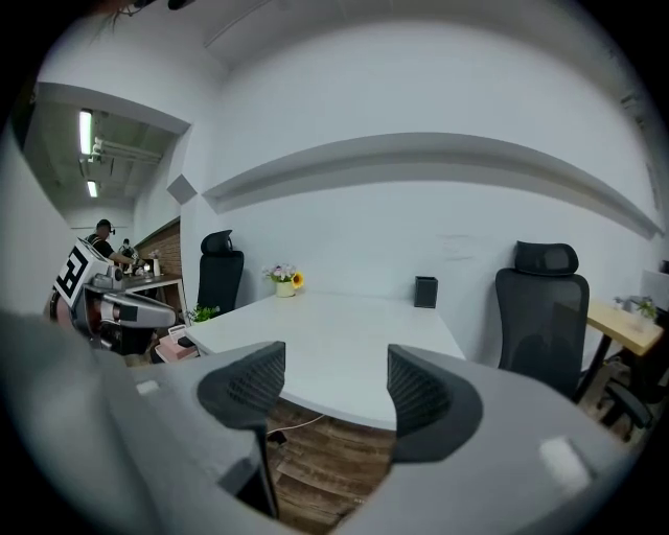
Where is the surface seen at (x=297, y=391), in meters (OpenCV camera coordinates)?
(-0.066, 0.216, 0.228)

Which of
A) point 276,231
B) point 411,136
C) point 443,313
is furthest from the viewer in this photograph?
point 276,231

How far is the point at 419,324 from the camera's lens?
1.488ft

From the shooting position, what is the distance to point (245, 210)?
38.96 inches

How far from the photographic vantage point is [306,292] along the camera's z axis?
88.1 cm

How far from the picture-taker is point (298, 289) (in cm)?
90.2

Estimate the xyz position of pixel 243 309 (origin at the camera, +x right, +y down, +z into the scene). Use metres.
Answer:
(-0.391, 0.182, 0.601)

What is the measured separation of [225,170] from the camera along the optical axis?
2.709ft

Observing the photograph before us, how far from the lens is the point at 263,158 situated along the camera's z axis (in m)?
0.709

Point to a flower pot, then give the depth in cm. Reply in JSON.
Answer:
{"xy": [284, 279], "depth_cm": 76.3}

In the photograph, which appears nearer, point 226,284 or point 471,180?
point 471,180

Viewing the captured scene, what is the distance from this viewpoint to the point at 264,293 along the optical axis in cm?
99.7

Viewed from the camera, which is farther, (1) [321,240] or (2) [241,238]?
(2) [241,238]

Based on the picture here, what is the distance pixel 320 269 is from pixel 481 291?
0.817 m

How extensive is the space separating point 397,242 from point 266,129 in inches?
38.22

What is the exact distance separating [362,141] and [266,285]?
3.189 feet

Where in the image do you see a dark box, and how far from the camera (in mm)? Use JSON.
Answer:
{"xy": [424, 293], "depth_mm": 574}

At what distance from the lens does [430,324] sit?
445 millimetres

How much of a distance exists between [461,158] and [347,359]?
949 mm
